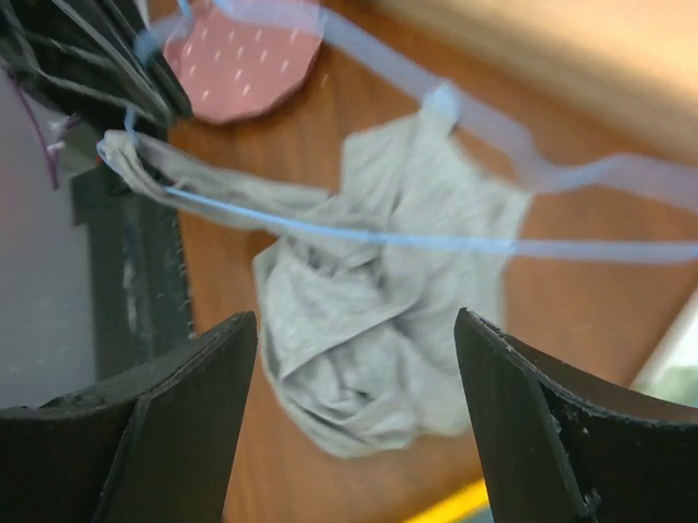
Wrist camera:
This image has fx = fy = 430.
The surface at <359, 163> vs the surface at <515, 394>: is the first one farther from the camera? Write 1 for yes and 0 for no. 1
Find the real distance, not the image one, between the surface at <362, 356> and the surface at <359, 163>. Roughly 19.5 centimeters.
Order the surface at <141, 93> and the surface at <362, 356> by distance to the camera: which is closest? The surface at <141, 93>.
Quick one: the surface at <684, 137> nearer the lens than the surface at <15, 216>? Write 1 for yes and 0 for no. 1
